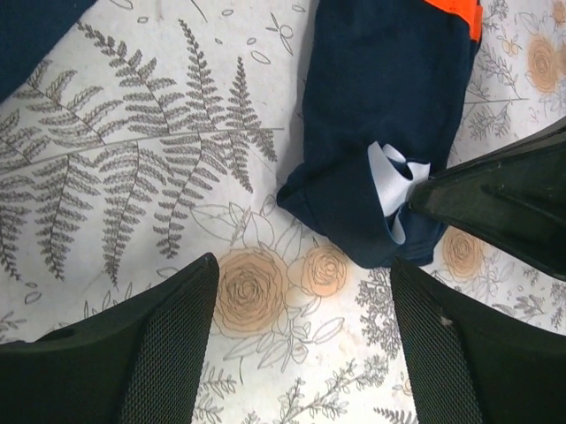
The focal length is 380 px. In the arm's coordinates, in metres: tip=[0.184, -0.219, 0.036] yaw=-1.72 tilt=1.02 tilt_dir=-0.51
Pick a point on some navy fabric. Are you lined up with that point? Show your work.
Navy fabric: pixel (393, 48)
Where the gripper would land, going straight down: (270, 259)
Error right in the picture ≈ 0.054 m
Error up in the picture ≈ 0.104 m
Picture right, in the arm's axes = (cos(yaw), sin(yaw)) = (cos(-1.72), sin(-1.72)) = (-0.149, -0.989)
Picture up, in the arm's axes = (-sin(yaw), cos(yaw)) = (0.989, -0.149)
Move = error right × picture right + error up × picture up = 0.054 × (-0.149, -0.989) + 0.104 × (0.989, -0.149) = (0.095, -0.069) m
New position = tip + move = (0.184, -0.219) + (0.095, -0.069) = (0.279, -0.288) m
Length of the move = √(0.095² + (-0.069)²) = 0.117 m
Lined up (within 0.02 m)? 0.117 ≥ 0.02, so no
